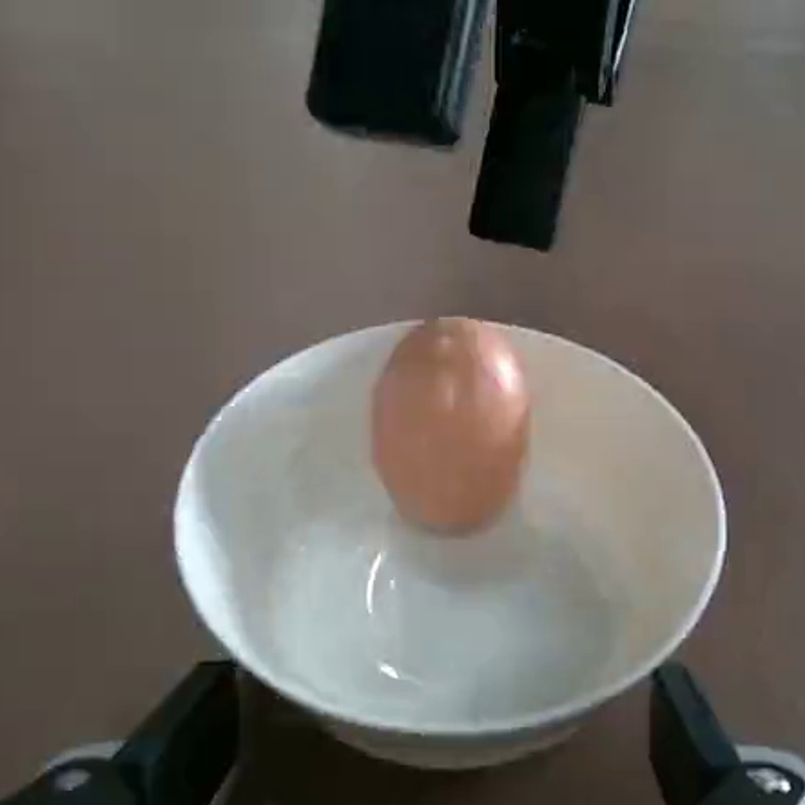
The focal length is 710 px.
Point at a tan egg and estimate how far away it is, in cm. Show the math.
Position in the image: (450, 421)
Endpoints: (450, 318), (450, 535)
Size in the image = 535 − 318 = 217 px
True size ≈ 5.8 cm
Distance = focal length × true size / size in the image = 710 × 5.8 / 217 = 19.0 cm
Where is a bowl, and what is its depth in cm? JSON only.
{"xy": [446, 561], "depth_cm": 19.2}
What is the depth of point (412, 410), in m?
0.18
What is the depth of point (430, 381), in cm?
17.8
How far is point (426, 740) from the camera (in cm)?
12.4
